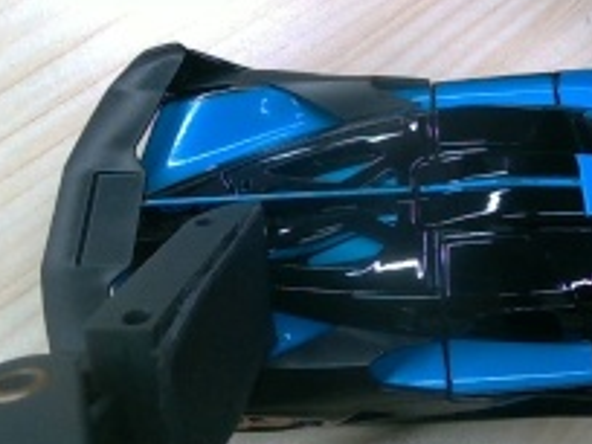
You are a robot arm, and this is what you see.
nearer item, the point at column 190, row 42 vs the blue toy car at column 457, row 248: blue toy car at column 457, row 248
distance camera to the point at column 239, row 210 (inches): 3.7
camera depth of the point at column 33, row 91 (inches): 6.8
